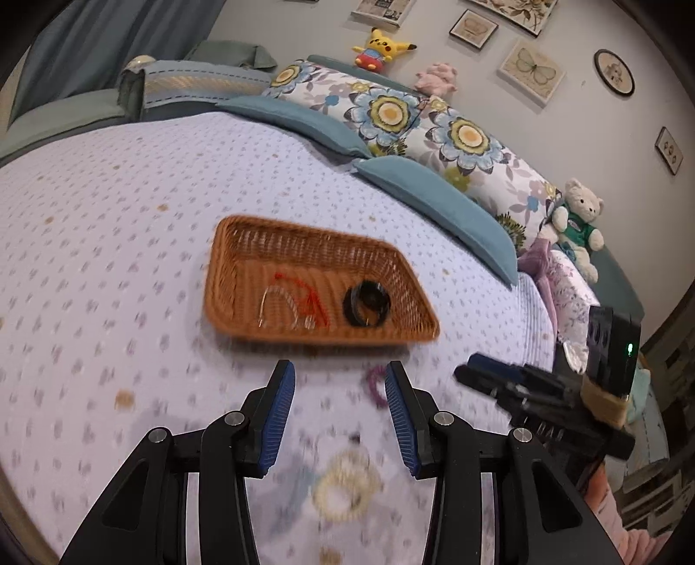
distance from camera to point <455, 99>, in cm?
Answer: 92.9
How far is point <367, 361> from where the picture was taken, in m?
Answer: 0.337
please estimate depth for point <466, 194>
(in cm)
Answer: 86.0
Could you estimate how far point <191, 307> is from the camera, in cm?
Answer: 27.5
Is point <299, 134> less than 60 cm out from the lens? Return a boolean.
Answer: False
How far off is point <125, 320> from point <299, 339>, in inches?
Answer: 7.6
